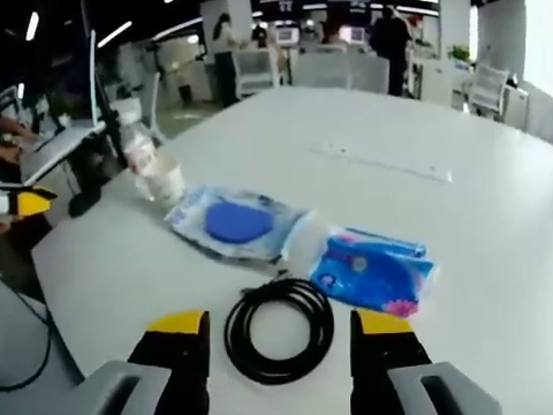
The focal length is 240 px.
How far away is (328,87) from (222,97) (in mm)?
2696

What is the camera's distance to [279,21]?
2712 mm

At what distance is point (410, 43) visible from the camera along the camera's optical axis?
1.82 meters

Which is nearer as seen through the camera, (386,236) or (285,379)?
(285,379)

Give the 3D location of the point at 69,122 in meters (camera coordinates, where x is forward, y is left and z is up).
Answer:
(0.580, 0.715, 0.289)

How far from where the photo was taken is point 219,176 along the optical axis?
1.565 feet

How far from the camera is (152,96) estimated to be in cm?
126.7

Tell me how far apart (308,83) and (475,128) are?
2.519ft

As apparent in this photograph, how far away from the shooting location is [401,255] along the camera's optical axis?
0.828 ft

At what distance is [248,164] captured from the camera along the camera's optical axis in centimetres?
50.5

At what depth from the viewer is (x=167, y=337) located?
0.08 metres

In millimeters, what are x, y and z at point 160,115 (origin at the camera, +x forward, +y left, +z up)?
(3657, 1986, 1568)

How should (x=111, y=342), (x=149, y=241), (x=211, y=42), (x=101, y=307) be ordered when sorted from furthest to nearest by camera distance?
(x=211, y=42) → (x=149, y=241) → (x=101, y=307) → (x=111, y=342)

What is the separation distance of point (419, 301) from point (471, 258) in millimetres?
115

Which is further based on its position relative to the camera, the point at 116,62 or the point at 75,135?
the point at 116,62

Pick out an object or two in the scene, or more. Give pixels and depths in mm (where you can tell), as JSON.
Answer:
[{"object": "bottle", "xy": [143, 152], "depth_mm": 378}, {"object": "bagged disc", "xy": [234, 221], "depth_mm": 353}, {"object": "cable coil", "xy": [279, 329]}, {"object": "blue packet", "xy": [373, 271], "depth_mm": 260}]

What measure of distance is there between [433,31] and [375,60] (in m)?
4.51

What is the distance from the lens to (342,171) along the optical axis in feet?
1.47
